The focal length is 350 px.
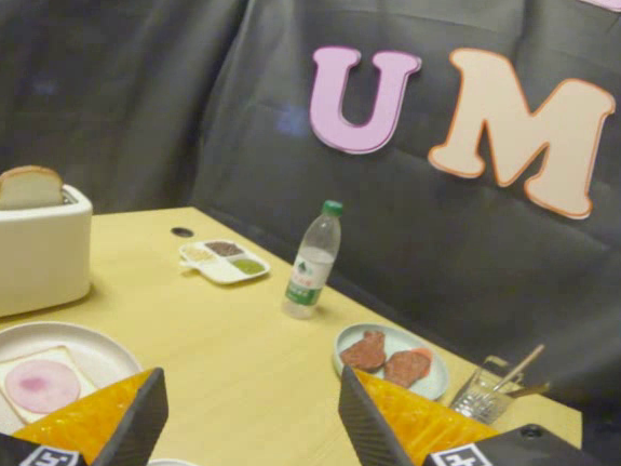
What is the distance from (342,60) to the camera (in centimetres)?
75.1

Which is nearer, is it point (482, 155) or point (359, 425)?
point (359, 425)

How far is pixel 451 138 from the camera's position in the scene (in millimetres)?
645

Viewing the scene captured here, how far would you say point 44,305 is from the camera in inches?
14.72

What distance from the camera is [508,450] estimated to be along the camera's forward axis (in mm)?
65

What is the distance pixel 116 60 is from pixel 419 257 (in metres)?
0.95

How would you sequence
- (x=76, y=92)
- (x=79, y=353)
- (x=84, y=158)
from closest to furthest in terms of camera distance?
1. (x=79, y=353)
2. (x=76, y=92)
3. (x=84, y=158)

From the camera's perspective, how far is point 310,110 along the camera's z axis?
83.4cm

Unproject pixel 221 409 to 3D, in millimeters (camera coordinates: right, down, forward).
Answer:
(-100, 242, 365)

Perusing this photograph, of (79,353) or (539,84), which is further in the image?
(539,84)

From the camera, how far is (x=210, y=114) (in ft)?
3.21

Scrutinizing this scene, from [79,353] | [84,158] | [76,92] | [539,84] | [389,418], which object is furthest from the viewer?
[84,158]

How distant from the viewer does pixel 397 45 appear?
669 millimetres

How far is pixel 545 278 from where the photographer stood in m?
0.56

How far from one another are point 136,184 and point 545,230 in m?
1.05

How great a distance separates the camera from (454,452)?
7.0cm

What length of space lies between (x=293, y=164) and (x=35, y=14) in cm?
84.8

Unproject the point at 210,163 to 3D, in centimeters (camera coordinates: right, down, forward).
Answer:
(-29.6, -23.9, 100.9)

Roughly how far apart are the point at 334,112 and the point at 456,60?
1.068ft

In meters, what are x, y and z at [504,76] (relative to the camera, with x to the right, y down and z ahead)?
(0.392, -0.347, 0.551)

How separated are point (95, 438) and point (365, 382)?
0.10 metres

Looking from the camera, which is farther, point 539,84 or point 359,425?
point 539,84

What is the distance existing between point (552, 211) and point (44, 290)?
834 mm
